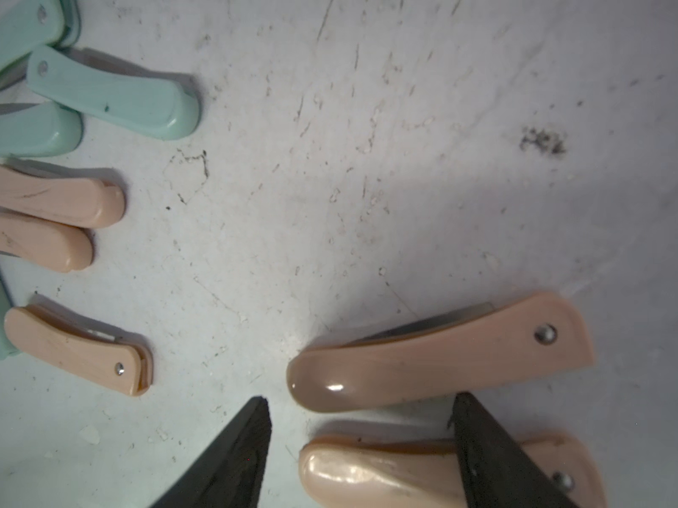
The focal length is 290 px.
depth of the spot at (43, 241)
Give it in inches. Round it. 6 inches.
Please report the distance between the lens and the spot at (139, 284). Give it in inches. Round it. 6 inches.
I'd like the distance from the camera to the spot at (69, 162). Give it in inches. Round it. 6 inches.
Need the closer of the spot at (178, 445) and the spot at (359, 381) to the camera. The spot at (359, 381).
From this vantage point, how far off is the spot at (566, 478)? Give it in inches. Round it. 3 inches.
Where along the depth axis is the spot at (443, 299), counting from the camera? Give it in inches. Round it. 4 inches.
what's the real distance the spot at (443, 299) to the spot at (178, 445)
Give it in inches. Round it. 6 inches.
